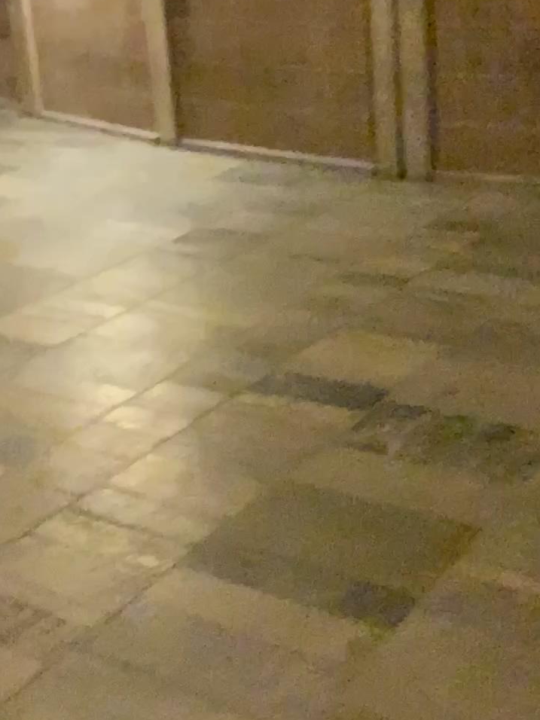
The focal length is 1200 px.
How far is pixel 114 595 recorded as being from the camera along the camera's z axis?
2849mm

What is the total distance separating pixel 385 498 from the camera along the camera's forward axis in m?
3.17

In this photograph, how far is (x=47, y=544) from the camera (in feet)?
10.1

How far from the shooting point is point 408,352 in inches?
160

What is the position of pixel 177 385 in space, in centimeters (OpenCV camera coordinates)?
(-30, 9, 394)

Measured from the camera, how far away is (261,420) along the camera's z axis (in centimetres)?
366

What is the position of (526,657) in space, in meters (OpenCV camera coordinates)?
(0.52, 0.60, 2.51)

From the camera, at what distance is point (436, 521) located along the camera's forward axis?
9.98ft

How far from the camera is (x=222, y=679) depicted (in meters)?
2.53

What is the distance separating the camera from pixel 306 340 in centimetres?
422

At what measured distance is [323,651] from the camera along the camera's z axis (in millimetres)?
2593
